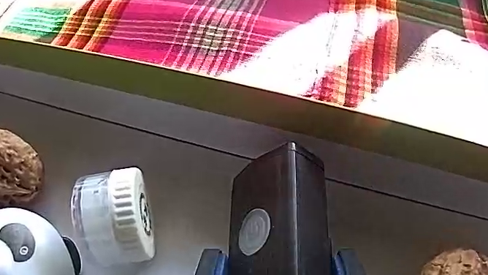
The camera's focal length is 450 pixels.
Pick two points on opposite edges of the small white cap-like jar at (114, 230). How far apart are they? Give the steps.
Actual size ≈ 2.6 cm
Endpoints: (102, 172), (121, 265)
Apparent size = √((121 - 102)² + (265 - 172)²) = 95 px
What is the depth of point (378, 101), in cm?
17.4
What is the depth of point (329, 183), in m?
0.15
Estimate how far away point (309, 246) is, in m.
0.11
